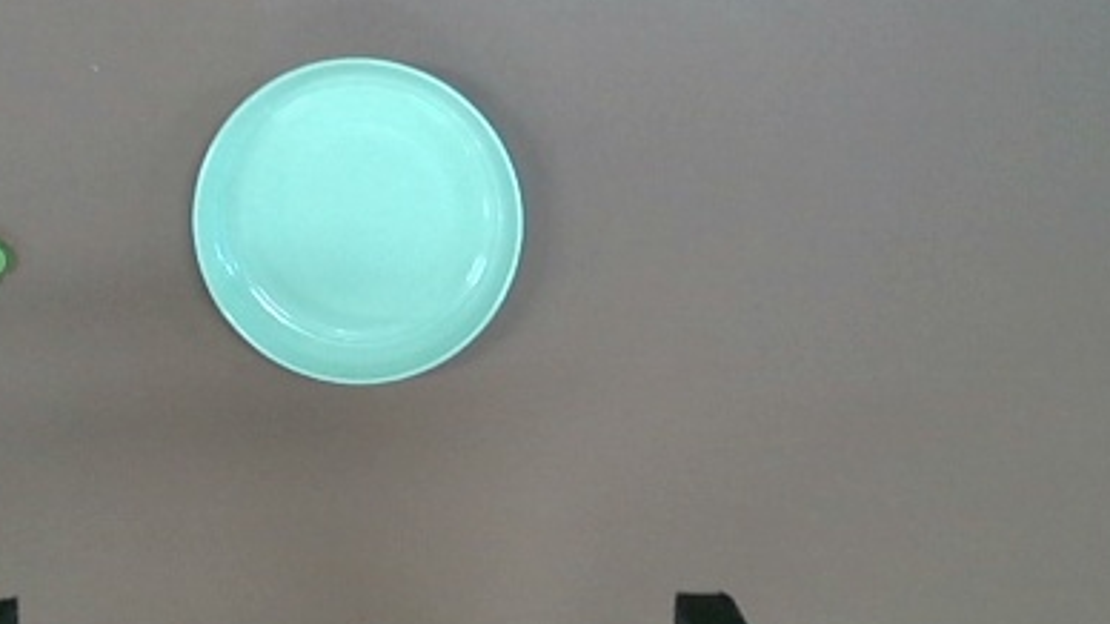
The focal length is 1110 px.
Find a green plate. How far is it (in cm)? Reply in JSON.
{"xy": [353, 201], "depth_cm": 68.9}
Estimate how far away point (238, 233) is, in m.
0.689
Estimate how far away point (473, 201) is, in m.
0.685
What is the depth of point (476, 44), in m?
0.677
